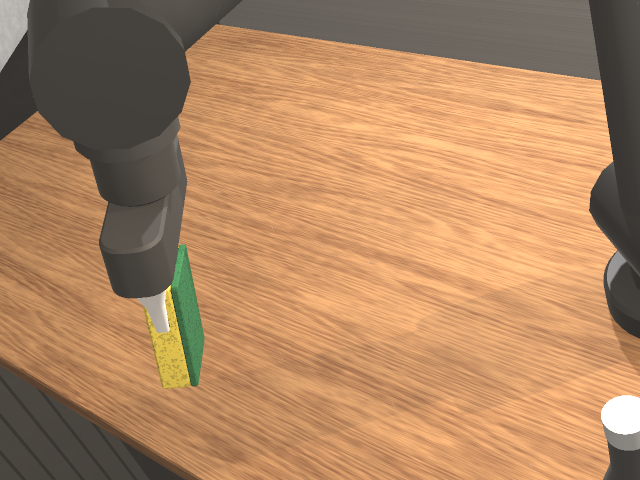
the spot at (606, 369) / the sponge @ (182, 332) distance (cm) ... 40.7
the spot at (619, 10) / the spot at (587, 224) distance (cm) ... 38.7
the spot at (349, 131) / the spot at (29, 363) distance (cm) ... 52.2
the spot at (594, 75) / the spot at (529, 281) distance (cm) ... 52.5
